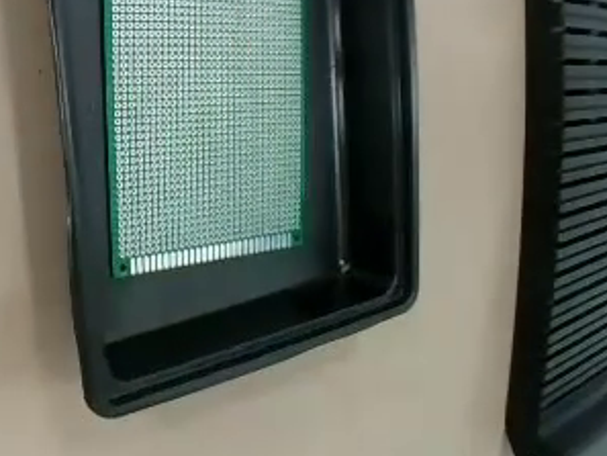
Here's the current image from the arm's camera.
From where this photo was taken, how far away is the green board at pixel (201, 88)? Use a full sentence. The image puts the green board at pixel (201, 88) at a depth of 242 mm.
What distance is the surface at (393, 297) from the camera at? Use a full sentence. The depth of the surface at (393, 297) is 281 mm.
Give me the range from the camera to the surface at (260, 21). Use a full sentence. Looking through the camera, the surface at (260, 21) is about 254 mm away.
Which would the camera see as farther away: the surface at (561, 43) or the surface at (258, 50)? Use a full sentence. Comparing the surface at (258, 50) and the surface at (561, 43), the more distant object is the surface at (561, 43).
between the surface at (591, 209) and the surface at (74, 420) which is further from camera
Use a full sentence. For the surface at (591, 209) versus the surface at (74, 420), the deeper object is the surface at (591, 209).
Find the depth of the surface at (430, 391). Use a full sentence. Measured from the camera, the surface at (430, 391) is 357 mm away.
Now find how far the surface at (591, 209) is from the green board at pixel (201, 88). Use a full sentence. As the crow flies, the green board at pixel (201, 88) to the surface at (591, 209) is 250 mm.
